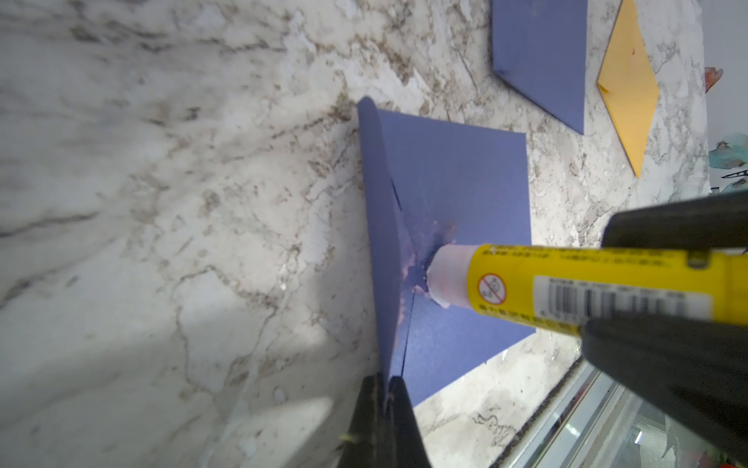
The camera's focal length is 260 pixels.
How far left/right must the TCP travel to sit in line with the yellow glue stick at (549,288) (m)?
0.043 m right.
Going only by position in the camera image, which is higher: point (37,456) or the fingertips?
The fingertips.
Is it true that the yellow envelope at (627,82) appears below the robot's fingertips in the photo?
No.
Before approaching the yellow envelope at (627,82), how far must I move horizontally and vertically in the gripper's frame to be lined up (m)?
0.222 m right, then 0.100 m up.
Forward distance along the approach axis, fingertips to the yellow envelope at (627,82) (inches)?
8.0 in.
